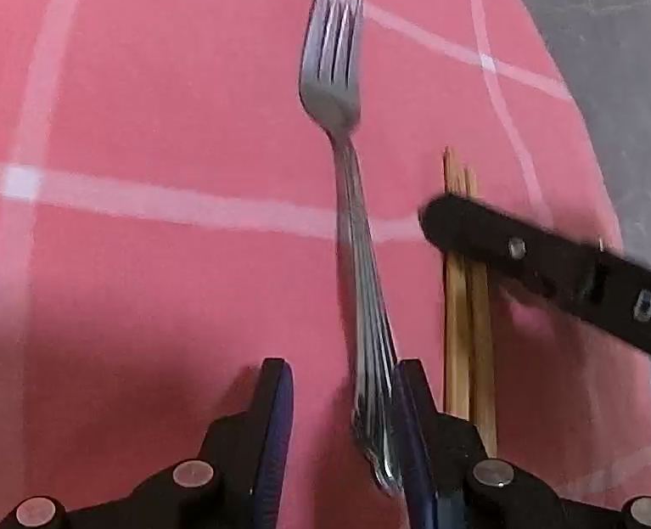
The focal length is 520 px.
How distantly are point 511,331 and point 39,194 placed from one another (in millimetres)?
156

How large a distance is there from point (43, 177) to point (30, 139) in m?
0.01

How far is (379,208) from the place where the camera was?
0.569ft

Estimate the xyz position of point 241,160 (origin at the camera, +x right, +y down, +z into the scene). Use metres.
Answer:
(-0.025, -0.031, 0.153)

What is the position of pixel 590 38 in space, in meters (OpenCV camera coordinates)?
(0.390, -0.331, 0.649)

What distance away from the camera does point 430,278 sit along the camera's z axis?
171 mm

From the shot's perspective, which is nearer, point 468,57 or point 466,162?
point 466,162

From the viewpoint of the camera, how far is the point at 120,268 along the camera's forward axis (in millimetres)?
122

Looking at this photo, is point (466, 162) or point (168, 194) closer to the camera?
point (168, 194)

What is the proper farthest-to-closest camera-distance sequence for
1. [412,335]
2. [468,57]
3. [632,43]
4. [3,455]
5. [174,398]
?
[632,43]
[468,57]
[412,335]
[174,398]
[3,455]

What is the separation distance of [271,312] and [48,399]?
6.3 centimetres

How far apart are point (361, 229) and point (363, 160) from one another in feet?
0.10

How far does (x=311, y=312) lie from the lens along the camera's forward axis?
146 millimetres

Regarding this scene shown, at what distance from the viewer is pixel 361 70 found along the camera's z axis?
0.636 ft

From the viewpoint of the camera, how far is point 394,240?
0.559 feet

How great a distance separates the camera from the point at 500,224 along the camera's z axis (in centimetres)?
15.6

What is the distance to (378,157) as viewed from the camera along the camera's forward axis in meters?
0.18

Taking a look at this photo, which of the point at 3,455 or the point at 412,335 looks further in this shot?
the point at 412,335

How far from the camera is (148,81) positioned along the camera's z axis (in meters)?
0.14

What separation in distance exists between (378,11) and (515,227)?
0.12 metres

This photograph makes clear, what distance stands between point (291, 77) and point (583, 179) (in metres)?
0.18

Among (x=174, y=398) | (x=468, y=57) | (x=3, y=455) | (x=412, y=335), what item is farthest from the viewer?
(x=468, y=57)

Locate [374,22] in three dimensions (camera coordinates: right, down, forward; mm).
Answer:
(21, -104, 208)
